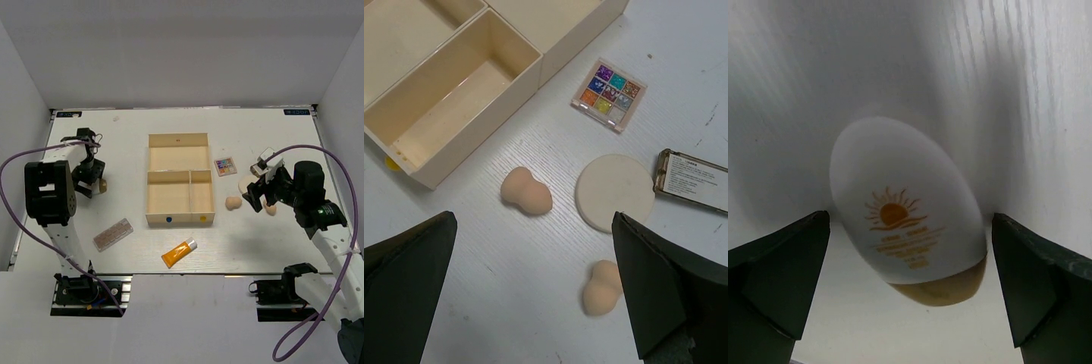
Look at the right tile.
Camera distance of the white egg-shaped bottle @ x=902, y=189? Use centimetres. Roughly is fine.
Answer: Along the camera's viewing axis, the white egg-shaped bottle @ x=902, y=189 is 12 centimetres out.
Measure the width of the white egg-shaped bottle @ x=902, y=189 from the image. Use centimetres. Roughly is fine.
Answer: The span of the white egg-shaped bottle @ x=902, y=189 from edge to edge is 6 centimetres.
